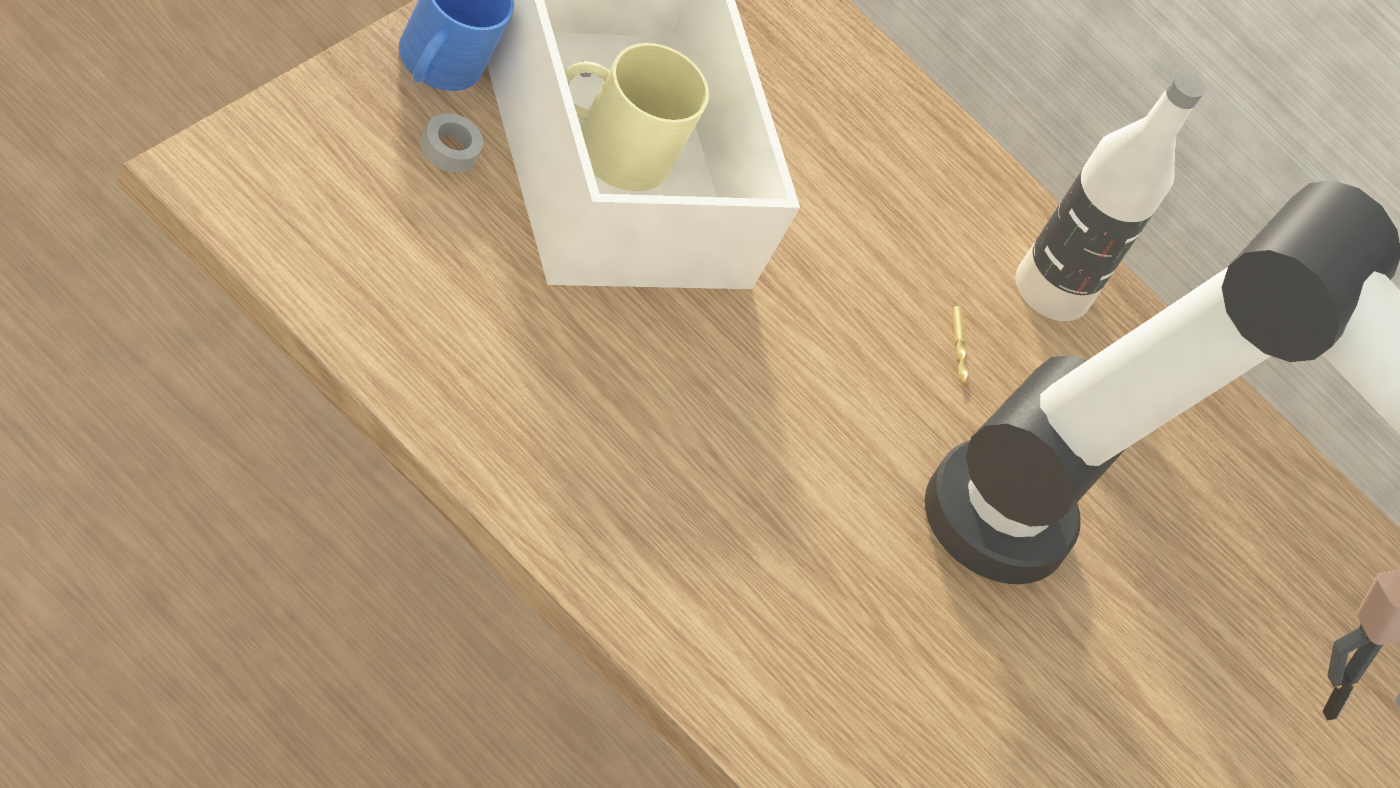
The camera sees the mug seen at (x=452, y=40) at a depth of 14.3 feet.
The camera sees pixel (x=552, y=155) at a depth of 14.1 feet.
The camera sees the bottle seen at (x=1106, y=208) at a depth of 14.4 feet.
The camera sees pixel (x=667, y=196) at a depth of 14.0 feet.
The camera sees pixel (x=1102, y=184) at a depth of 14.4 feet.
